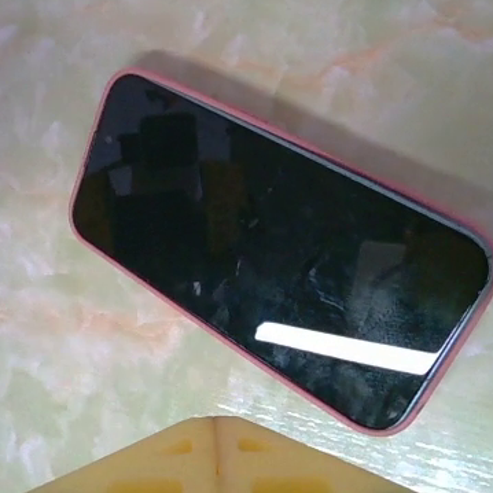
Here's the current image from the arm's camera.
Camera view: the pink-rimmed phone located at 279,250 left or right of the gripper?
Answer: right
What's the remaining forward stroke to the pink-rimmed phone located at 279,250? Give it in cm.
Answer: 9.3 cm
